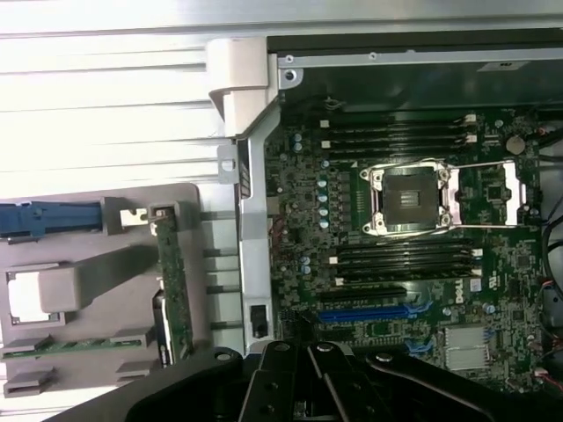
Operator: How much distance separates the camera from the gpu @ (174, 289)? (Unit: inches) Just the number.
Robot: 12.2
Operator: Tell me: the motherboard @ (396, 265) or the spot at pixel (171, 304), which is nearer the camera?
Robot: spot at pixel (171, 304)
Operator: What's the distance from my viewpoint to the processor socket @ (413, 198)? (Unit: inches) Just the number.
Robot: 14.0
